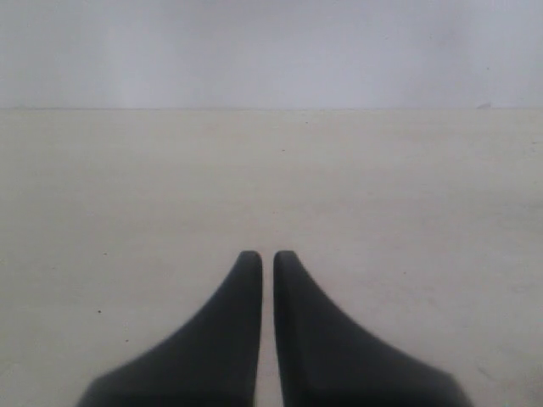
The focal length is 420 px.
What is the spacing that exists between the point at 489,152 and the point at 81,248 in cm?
50.4

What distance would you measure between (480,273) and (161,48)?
0.527m

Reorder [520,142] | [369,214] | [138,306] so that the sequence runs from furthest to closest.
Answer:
[520,142] → [369,214] → [138,306]

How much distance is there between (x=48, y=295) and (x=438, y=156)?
1.533ft

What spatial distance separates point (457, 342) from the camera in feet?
1.014

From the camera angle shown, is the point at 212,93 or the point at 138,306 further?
the point at 212,93

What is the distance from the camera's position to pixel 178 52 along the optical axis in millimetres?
643

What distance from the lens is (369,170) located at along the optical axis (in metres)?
0.518

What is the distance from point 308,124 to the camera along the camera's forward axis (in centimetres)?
63.7

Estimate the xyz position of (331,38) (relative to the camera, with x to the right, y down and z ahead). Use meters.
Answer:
(0.093, -0.222, 0.636)

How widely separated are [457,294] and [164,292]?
0.243 meters

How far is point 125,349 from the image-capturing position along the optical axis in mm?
307

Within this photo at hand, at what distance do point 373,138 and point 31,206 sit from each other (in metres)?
0.438

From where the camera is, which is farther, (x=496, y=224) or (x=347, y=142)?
(x=347, y=142)

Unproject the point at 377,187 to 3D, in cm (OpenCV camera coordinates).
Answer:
(12.4, 0.4, 48.4)

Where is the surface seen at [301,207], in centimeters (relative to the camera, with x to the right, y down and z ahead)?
(3.4, 2.5, 45.2)

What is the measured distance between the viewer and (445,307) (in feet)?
1.100

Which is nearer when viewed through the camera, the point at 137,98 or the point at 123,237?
the point at 123,237

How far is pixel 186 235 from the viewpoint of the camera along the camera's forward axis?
0.414 meters

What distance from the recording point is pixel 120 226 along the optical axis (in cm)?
42.7

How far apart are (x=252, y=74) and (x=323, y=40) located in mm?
121

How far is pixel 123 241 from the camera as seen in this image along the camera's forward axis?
16.05 inches

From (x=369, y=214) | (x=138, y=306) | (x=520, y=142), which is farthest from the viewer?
(x=520, y=142)
